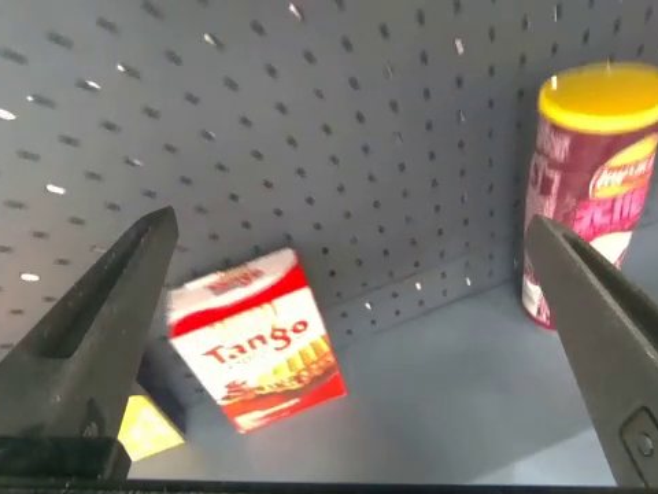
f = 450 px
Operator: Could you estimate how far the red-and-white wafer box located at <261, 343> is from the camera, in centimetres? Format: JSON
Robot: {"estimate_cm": 32.7}
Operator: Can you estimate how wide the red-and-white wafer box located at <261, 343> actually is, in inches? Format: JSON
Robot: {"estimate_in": 4.0}
